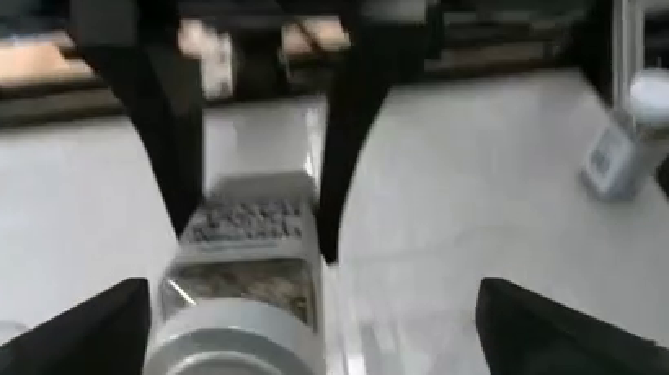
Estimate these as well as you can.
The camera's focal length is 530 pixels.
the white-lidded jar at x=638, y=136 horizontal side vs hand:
Right
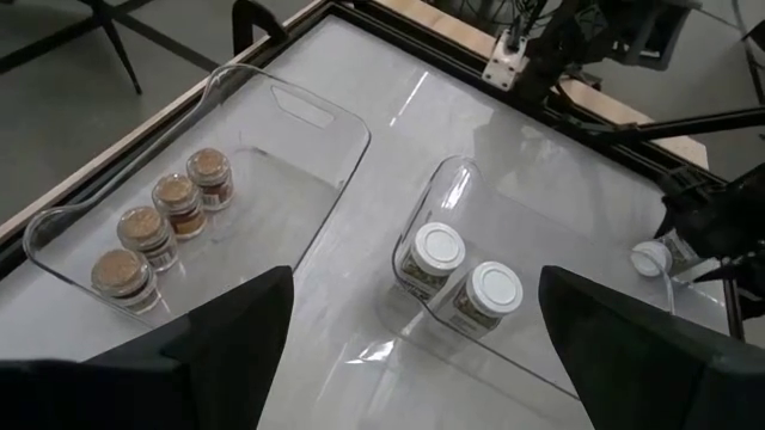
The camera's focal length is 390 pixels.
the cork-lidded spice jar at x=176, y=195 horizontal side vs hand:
Left
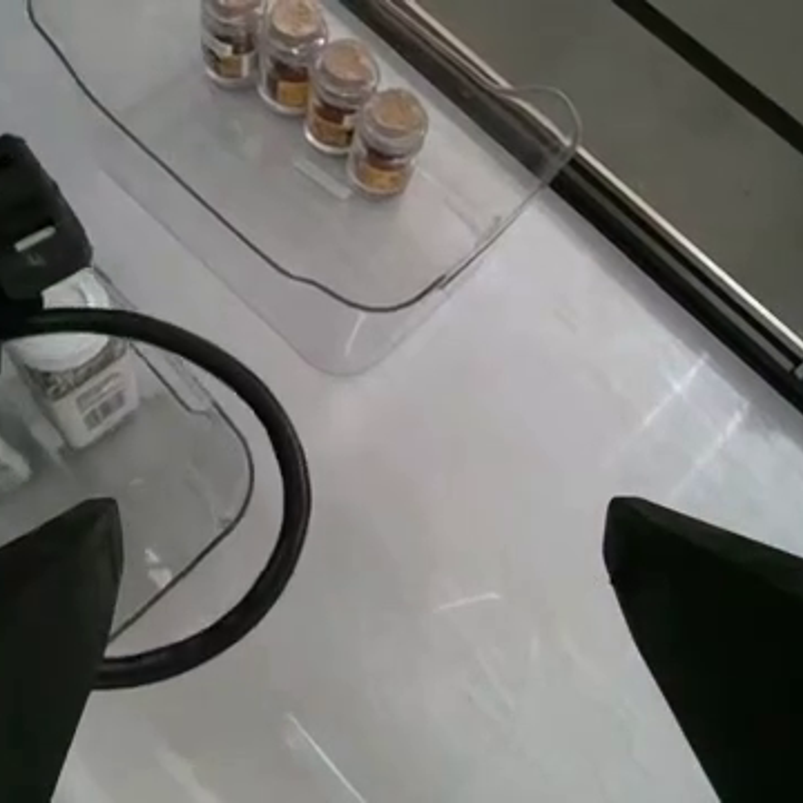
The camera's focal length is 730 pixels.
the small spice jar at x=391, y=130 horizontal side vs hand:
Right
